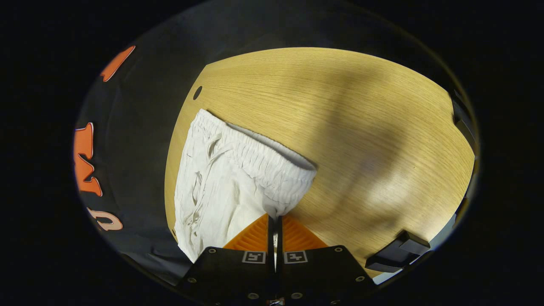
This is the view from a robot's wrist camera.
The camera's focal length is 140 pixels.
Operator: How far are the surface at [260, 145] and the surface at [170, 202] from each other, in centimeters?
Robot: About 60.2 centimeters
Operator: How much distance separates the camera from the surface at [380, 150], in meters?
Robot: About 0.094 meters
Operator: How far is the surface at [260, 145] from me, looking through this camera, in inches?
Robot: About 6.3 inches
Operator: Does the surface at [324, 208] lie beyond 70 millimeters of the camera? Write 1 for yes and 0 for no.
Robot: 1
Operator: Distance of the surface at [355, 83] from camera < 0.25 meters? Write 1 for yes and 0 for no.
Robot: 1
